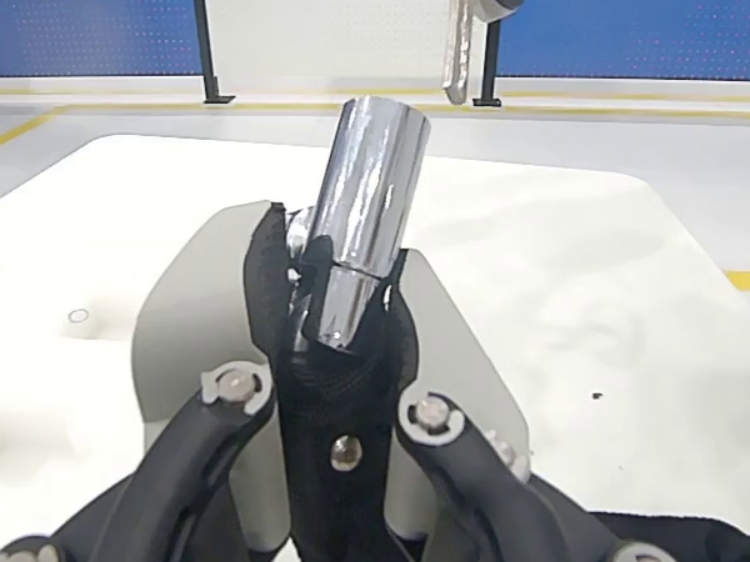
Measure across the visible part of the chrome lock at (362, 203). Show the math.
Real size ≈ 5.0 cm
Edges: (322, 339), (394, 100)
Apparent size = √((394 − 322)² + (339 − 100)²) = 250 px
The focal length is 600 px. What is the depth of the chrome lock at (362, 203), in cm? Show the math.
Distance from the camera = focal length × real size ÷ apparent size = 600 × 5.0 ÷ 250 = 12.0 cm
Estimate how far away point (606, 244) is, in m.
0.478
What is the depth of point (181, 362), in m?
0.095
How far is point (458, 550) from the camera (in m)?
0.077
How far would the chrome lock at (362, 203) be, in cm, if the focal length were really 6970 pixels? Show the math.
Distance from the camera = focal length × real size ÷ apparent size = 6970 × 5.0 ÷ 250 = 139.4 cm
